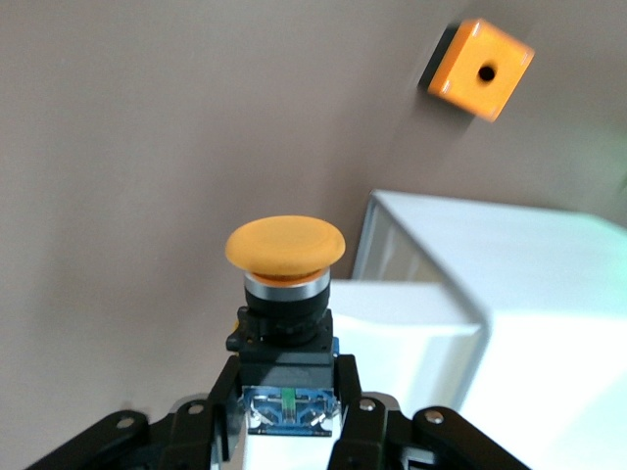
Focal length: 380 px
Operator: Give the depth of the yellow button at (285, 247) relative to the camera. (Unit: centimetres) Just the number.
Robot: 12.8
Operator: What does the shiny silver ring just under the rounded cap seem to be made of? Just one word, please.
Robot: Metal
Operator: between the point at (508, 263) and pixel (166, 359) which is further from camera
Robot: pixel (166, 359)
Operator: Seen from the camera, which is farther off, the blue block at (287, 405) or the orange cube at (479, 70)?
Robot: orange cube
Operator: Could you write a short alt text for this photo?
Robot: A black gripper holds a push-button switch with a rounded yellow-orange cap above a plain surface.
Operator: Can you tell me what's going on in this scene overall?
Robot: A black gripper is holding a mushroom-shaped push-button switch with a see-through bluish part at its base. Beyond it, a small orange and black box with a round hole sits on a plain greyish-brown surface. A brightly lit, white box-like object is on the right.
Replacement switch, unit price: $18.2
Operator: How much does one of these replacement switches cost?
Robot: One replacement switch costs $18.2.
